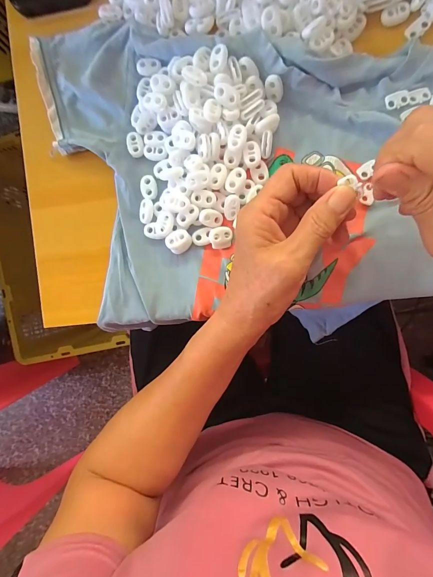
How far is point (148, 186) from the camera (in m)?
0.269
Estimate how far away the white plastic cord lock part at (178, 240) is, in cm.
26.8
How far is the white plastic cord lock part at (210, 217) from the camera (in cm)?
26.0
